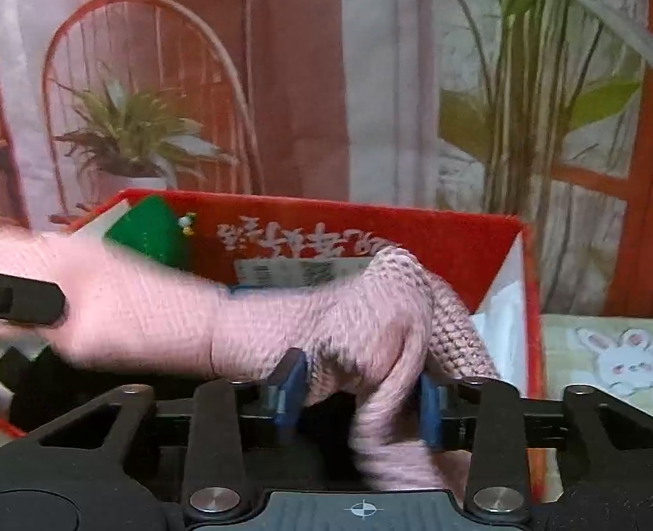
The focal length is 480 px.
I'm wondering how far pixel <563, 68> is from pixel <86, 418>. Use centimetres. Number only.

41.6

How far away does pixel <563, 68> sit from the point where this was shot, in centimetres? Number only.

35.1

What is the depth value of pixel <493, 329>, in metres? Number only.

0.247

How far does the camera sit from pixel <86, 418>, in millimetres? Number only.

79

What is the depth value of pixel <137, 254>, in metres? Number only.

0.311

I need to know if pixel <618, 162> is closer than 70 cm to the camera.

yes

